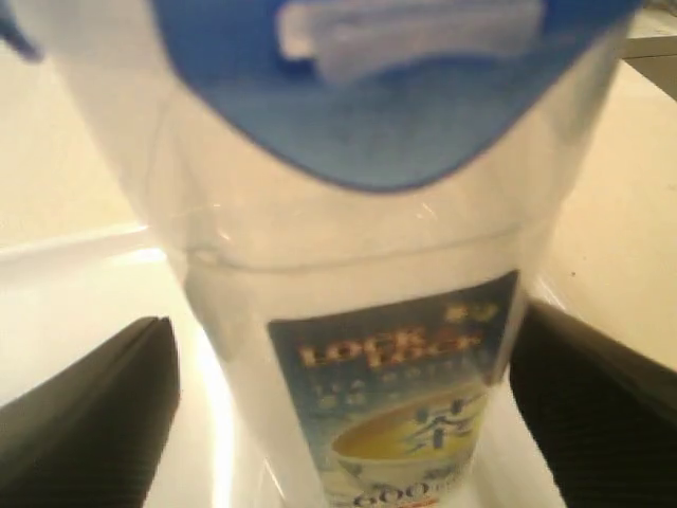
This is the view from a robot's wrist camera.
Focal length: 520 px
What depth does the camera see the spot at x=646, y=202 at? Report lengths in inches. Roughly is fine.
about 11 inches
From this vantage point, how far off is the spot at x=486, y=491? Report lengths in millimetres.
about 163 millimetres
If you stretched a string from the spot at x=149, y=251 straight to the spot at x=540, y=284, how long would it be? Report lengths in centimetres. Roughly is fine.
about 17 centimetres
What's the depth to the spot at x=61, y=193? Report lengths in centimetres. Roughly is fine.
about 25 centimetres
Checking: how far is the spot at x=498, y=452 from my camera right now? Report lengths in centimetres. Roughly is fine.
about 17 centimetres
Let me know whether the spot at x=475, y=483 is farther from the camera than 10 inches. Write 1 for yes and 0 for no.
0
